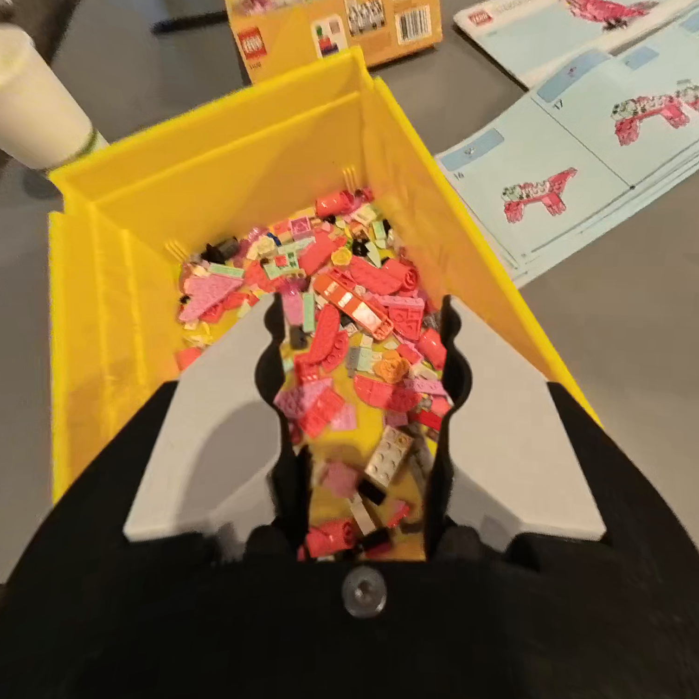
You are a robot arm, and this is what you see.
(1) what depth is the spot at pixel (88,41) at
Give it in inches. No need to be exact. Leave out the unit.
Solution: 19
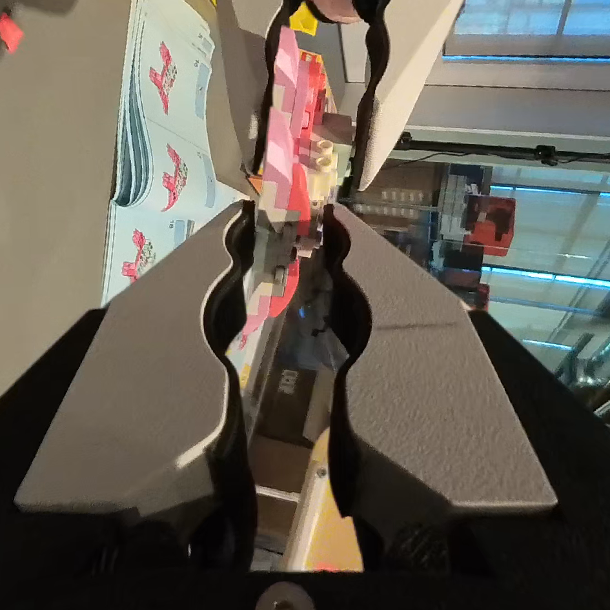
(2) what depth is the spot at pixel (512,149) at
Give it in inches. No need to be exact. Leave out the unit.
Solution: 43
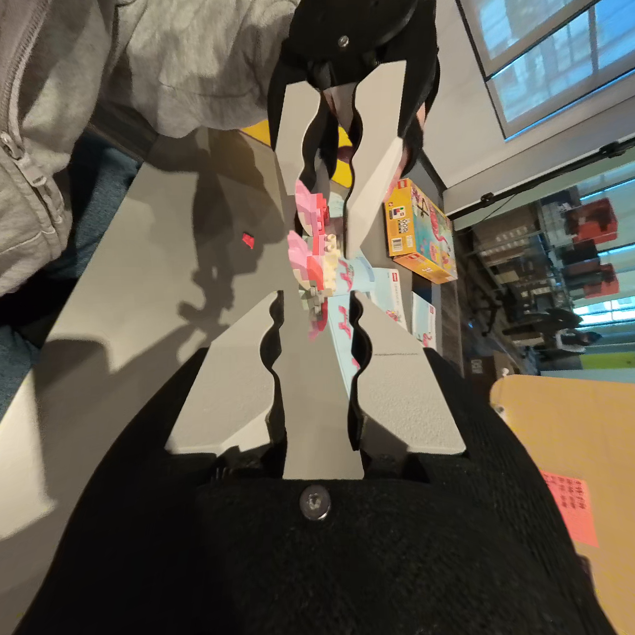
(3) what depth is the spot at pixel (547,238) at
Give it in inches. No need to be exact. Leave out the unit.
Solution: 120
